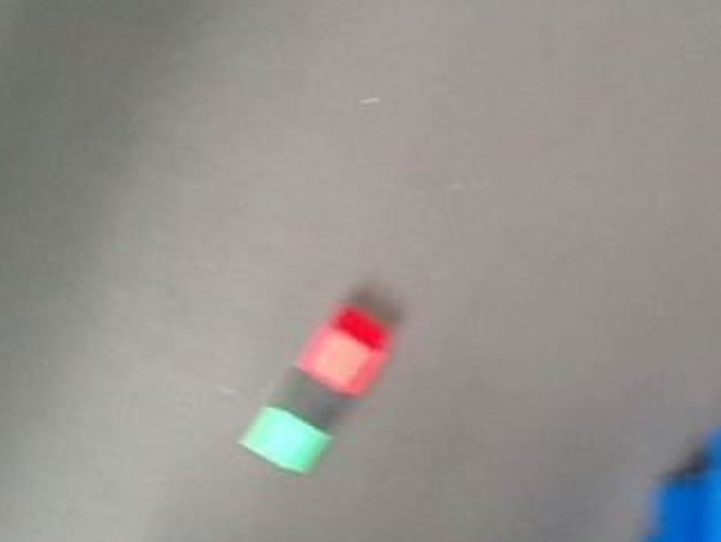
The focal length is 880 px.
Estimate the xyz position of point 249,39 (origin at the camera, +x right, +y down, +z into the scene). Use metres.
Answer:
(-0.060, -0.129, 0.510)

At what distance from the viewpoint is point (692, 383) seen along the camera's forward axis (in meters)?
0.542

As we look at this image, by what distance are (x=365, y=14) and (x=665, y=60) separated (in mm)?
170

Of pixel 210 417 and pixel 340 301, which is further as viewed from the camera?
pixel 210 417

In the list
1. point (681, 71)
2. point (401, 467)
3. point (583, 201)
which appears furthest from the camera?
point (401, 467)

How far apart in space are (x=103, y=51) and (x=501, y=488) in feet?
1.198

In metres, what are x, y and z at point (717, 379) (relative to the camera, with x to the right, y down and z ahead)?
(0.229, 0.070, 0.539)

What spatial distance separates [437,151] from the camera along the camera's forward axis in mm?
516

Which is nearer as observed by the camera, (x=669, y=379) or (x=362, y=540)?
(x=669, y=379)

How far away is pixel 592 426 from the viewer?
56.3 cm

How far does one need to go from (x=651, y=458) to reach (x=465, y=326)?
0.515ft

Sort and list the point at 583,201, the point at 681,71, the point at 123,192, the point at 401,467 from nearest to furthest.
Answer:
the point at 681,71
the point at 583,201
the point at 123,192
the point at 401,467

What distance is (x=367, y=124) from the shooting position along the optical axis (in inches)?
20.33

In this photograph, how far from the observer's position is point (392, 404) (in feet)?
1.893

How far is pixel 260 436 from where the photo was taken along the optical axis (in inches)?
23.55

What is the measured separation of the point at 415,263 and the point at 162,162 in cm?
15.9

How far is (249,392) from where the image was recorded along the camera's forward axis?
1.931 feet

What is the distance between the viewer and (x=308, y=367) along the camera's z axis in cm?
54.0

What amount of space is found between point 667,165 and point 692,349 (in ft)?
0.400

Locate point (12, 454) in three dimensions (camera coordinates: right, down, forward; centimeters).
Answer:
(-22.9, 12.3, 62.9)

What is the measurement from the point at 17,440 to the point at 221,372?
0.150 m

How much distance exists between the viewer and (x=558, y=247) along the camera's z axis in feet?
1.721
